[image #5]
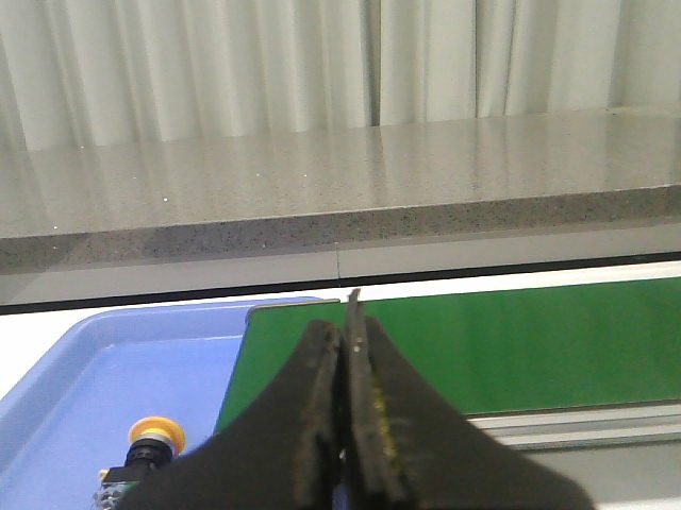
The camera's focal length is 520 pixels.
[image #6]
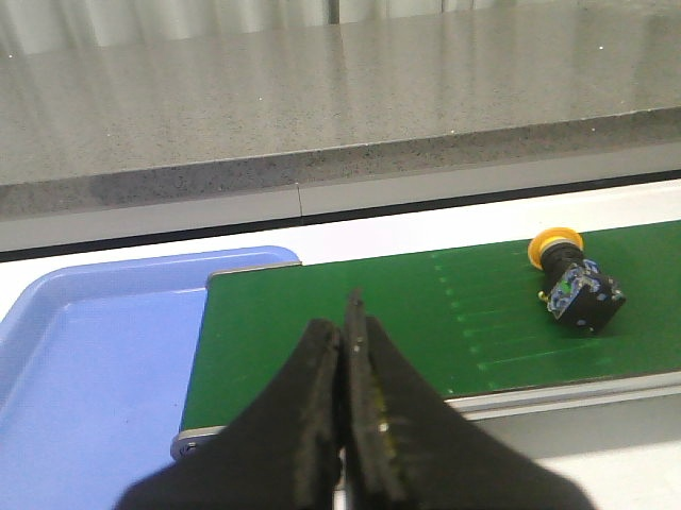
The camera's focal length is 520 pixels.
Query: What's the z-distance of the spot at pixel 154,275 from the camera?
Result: 519 mm
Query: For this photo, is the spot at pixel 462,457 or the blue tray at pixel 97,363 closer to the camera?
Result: the spot at pixel 462,457
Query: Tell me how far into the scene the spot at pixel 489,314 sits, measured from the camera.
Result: 367 mm
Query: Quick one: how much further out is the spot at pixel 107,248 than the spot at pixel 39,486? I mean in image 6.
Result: 259 mm
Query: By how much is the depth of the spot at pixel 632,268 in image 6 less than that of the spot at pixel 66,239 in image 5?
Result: 207 mm
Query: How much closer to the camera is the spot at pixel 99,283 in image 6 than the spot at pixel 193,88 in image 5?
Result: 580 mm
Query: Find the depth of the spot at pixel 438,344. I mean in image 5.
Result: 376 mm
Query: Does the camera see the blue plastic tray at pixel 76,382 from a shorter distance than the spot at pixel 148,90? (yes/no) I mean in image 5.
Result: yes
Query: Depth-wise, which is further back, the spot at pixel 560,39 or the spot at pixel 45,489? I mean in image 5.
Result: the spot at pixel 560,39
